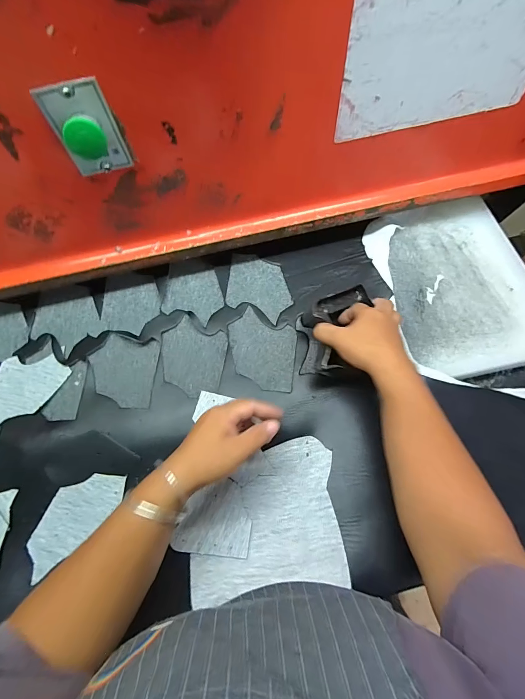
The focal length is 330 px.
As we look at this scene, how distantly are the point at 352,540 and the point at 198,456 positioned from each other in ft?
0.69

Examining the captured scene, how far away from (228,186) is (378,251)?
10.63 inches

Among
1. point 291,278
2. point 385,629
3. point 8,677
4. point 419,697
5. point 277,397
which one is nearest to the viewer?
point 419,697

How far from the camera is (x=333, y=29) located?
312 millimetres

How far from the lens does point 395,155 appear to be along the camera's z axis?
1.556ft

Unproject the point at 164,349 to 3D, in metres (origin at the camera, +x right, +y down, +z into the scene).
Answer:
(-0.151, 0.000, 0.509)

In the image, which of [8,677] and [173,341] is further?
[173,341]

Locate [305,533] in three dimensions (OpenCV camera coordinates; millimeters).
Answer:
(52, 222, 399)

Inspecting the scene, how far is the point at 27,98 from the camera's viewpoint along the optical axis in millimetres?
307

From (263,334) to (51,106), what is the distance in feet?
1.15

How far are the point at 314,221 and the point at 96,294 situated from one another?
0.37m

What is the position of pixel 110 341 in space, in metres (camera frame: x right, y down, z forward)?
(-0.239, -0.013, 0.519)

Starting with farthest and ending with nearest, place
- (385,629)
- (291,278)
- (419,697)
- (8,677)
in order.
(291,278) > (8,677) > (385,629) > (419,697)

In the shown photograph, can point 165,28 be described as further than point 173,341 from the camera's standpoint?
No

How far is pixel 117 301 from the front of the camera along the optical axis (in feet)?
1.79

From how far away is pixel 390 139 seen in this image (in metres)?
0.45

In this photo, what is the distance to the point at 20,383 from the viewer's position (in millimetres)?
493

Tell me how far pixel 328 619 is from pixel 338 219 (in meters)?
0.49

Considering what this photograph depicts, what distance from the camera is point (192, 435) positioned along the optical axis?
13.74 inches

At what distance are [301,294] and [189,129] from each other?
0.887ft

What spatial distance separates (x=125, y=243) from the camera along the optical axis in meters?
0.50

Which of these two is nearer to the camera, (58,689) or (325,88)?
(58,689)

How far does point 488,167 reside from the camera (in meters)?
0.51
